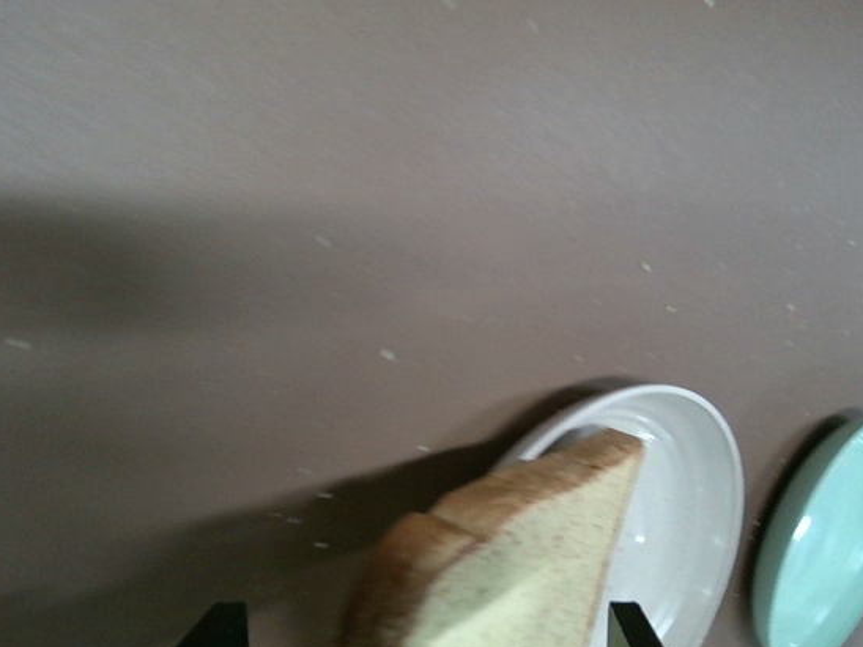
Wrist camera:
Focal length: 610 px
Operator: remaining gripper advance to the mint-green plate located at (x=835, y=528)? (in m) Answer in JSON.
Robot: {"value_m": 0.296}
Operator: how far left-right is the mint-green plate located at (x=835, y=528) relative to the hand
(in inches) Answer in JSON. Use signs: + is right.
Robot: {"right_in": 11.5}
